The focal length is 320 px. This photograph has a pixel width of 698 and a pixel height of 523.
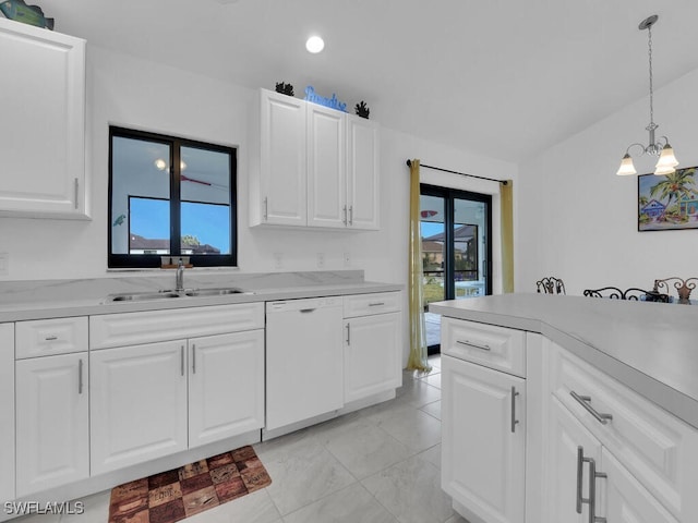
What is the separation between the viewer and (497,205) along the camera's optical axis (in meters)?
4.48

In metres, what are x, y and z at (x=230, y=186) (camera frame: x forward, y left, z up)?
(2.61, 0.95, 0.60)

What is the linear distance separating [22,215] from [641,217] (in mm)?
5491

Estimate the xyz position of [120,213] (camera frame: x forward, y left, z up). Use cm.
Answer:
(229, 162, 34)

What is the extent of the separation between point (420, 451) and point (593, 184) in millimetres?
3945

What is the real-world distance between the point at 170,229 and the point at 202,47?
1.29 m

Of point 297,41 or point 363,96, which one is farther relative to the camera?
point 363,96

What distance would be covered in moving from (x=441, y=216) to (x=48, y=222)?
364cm

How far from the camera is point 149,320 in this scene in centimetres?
171

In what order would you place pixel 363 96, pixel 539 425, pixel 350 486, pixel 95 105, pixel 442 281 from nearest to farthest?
pixel 539 425 → pixel 350 486 → pixel 95 105 → pixel 363 96 → pixel 442 281

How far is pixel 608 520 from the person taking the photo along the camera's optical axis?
0.77 m

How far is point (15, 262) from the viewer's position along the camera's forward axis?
1880mm

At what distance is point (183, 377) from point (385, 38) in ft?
8.81

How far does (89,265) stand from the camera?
6.79 feet

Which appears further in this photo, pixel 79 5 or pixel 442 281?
pixel 442 281

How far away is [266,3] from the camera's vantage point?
2057mm

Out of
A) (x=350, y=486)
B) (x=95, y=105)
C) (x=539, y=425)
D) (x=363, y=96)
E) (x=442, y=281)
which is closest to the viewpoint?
(x=539, y=425)

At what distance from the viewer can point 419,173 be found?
3533 millimetres

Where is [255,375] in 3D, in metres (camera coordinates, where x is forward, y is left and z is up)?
(2.01, 0.58, -0.71)

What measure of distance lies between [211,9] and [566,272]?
4669 mm

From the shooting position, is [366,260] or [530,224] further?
[530,224]

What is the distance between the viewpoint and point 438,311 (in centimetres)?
147

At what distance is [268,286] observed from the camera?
8.67 feet
